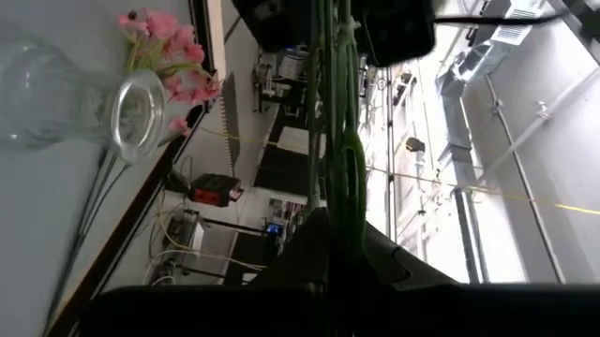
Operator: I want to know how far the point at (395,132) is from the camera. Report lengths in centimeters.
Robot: 468.1 cm
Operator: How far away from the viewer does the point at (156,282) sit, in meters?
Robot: 2.695 m
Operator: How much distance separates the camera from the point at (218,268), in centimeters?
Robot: 349.8 cm
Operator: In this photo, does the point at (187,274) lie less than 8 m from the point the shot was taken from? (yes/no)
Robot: Yes
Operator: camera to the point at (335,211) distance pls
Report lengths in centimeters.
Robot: 8.6 cm
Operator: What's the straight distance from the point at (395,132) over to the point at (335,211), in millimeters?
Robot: 4842 mm
